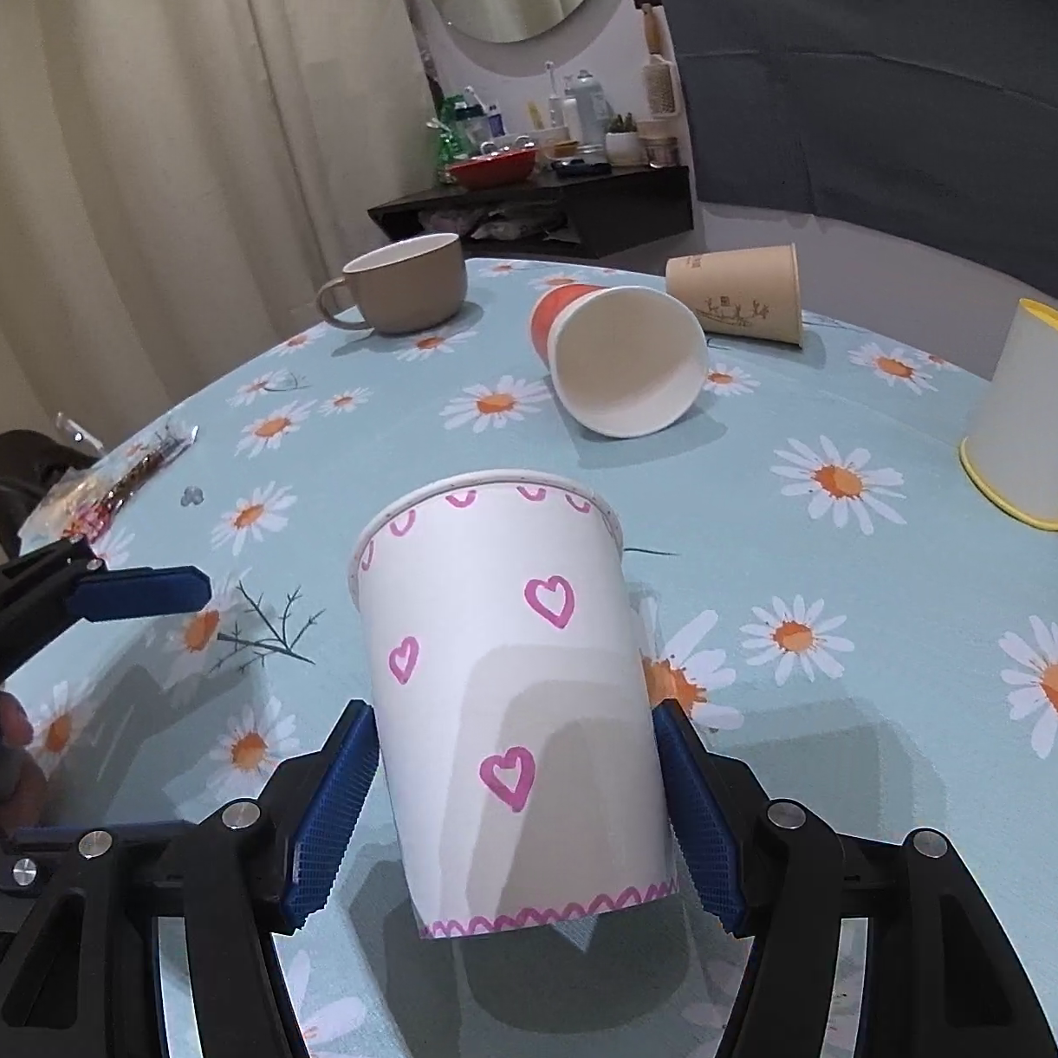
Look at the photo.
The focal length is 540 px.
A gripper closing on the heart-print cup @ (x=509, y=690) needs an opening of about 0.055 m.
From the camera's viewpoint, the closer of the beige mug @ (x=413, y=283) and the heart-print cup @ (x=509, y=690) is the heart-print cup.
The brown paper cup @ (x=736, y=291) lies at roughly 0.268 m from the camera.
